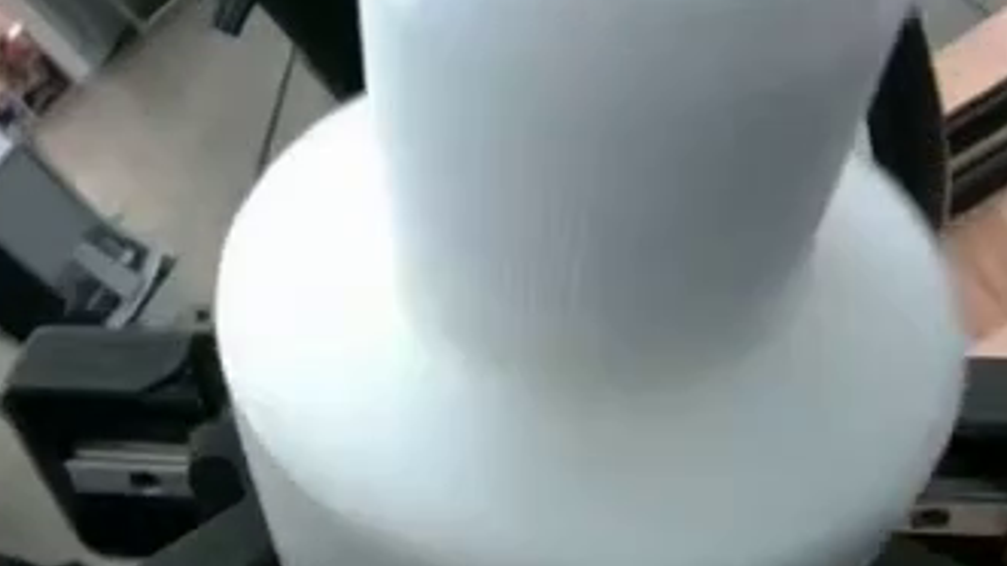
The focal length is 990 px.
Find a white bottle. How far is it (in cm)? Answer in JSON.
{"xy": [594, 336], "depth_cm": 5.1}
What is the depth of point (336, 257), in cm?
6.1
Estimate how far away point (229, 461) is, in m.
0.155
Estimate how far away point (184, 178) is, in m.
4.339
